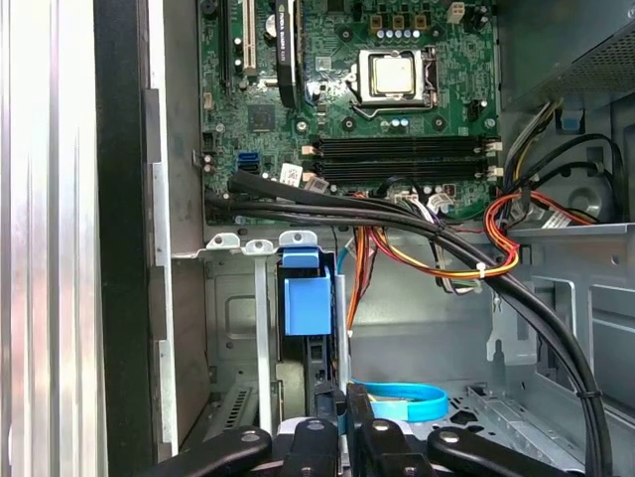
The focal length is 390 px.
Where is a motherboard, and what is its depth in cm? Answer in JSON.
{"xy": [331, 96], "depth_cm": 32.1}
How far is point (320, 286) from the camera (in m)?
0.180
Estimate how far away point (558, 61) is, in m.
0.260
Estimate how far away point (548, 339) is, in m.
0.221
